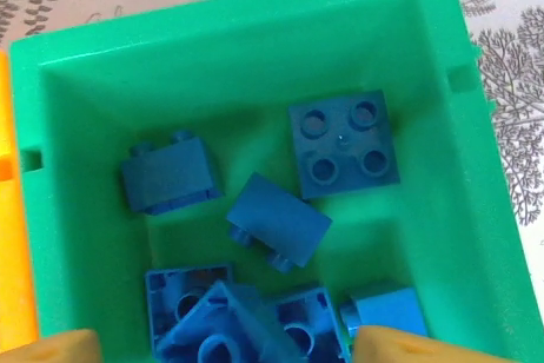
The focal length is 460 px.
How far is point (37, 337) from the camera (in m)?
0.12
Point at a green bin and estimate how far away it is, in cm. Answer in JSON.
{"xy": [231, 68], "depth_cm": 14.3}
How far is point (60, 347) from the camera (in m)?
0.08
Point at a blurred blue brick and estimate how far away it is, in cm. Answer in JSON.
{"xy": [227, 361], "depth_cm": 14.3}
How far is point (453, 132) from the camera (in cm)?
11.0
